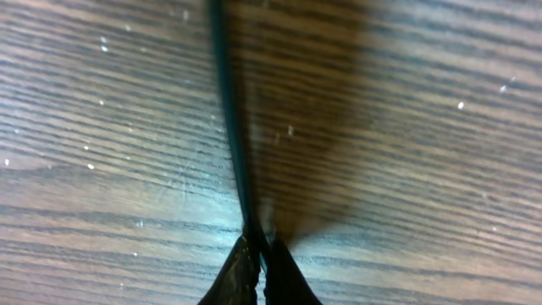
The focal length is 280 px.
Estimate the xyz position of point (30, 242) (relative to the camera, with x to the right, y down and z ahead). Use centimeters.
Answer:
(-10.3, 4.0, 11.8)

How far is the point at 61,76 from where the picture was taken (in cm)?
8.0

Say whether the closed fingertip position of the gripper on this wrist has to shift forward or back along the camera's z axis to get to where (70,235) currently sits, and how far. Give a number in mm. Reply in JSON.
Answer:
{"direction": "forward", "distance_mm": 18}

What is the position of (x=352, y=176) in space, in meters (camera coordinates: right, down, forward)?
(0.025, 0.008, 0.083)

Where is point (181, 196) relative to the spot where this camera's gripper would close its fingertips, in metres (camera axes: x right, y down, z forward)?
(-0.030, -0.019, 0.000)

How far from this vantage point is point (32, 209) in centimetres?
10.8

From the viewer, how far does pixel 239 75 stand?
0.07 meters

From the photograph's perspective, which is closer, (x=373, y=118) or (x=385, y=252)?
(x=373, y=118)

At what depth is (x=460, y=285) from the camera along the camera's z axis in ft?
0.32

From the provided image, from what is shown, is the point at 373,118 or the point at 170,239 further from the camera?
the point at 170,239

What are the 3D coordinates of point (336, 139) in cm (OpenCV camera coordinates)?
(1.9, -0.3, 7.8)

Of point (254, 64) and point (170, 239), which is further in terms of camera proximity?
point (170, 239)

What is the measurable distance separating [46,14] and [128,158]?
1.75 inches

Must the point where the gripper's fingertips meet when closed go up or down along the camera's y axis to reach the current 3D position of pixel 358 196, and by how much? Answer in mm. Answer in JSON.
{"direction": "up", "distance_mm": 21}

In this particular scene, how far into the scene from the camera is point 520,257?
3.47 inches

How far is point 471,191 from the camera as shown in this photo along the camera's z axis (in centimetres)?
8.0

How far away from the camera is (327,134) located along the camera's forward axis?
0.08m

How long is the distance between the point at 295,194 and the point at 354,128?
0.092ft

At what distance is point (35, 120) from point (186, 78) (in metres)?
0.06

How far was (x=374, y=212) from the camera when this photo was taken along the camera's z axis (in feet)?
0.29

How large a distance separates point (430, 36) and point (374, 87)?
1.6 cm

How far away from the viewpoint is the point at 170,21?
0.07 metres

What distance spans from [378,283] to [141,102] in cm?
10.3

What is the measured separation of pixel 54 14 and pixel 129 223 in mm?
72

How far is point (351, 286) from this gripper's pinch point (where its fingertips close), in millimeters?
37
